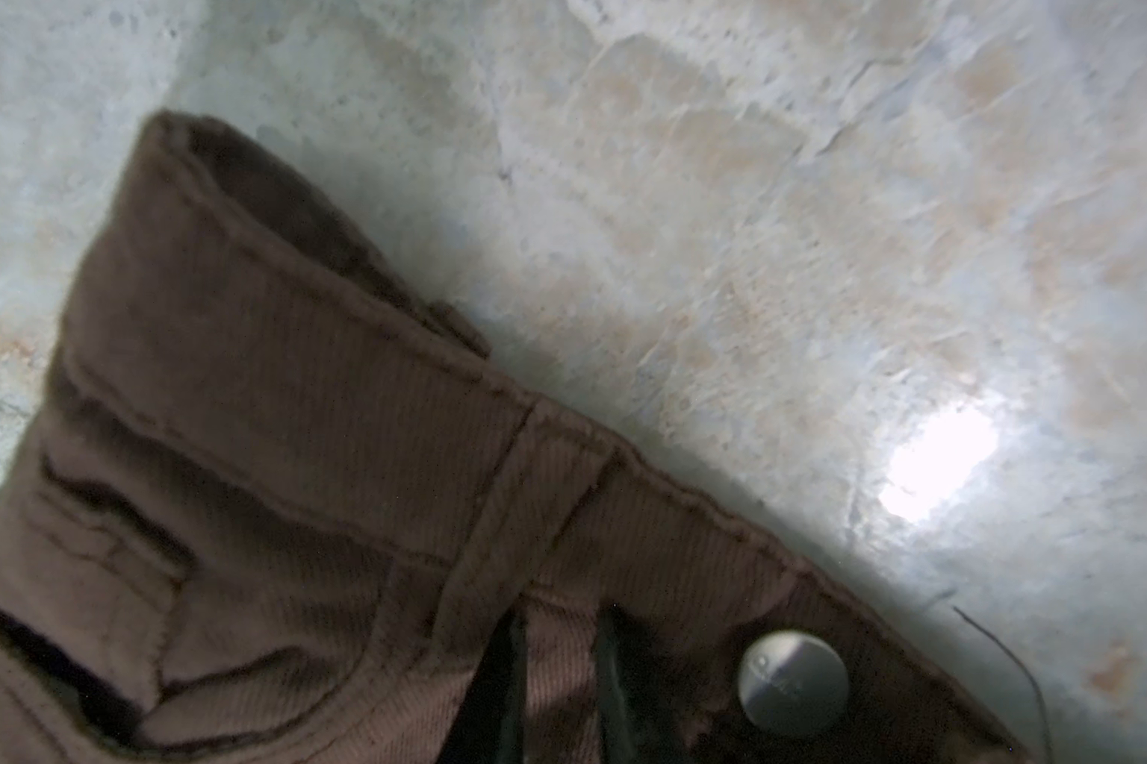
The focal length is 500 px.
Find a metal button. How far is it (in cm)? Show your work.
Location: (792, 680)
Edges: (736, 684), (849, 684)
Size in the image = 849 − 736 = 113 px
True size ≈ 1.8 cm
Depth = focal length × true size ÷ size in the image = 500 × 1.8 ÷ 113 = 8.0 cm
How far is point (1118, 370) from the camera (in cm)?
7.4
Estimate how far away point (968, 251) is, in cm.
7.5
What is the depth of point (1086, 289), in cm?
7.3
